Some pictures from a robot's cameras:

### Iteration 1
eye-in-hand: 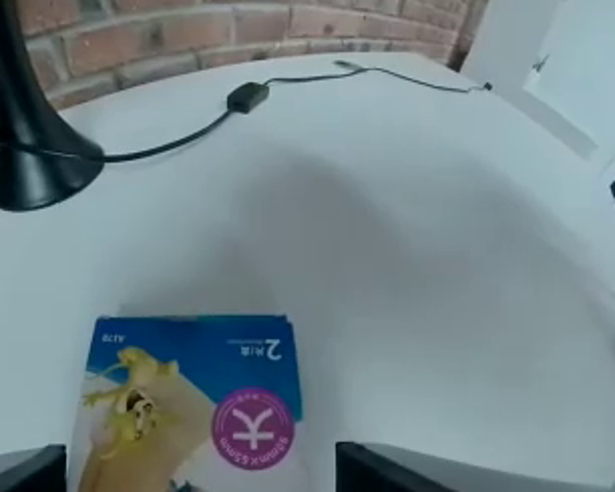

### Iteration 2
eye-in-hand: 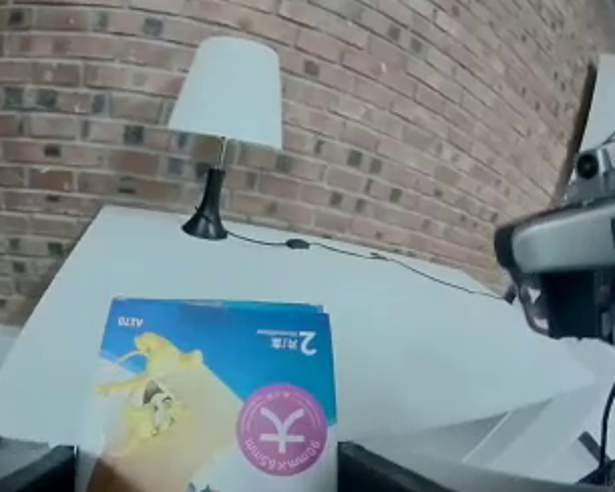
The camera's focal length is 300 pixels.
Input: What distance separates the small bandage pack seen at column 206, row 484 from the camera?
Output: roughly 6.7 centimeters
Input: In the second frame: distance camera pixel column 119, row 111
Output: roughly 55.6 centimeters
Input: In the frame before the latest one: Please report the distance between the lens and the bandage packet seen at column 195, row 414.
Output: roughly 9.8 centimeters
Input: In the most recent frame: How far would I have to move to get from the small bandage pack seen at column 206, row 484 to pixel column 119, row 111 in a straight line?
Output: roughly 71.0 centimeters
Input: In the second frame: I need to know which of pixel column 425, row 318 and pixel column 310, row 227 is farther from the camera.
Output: pixel column 310, row 227
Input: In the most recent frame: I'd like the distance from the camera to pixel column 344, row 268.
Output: roughly 69.8 centimeters
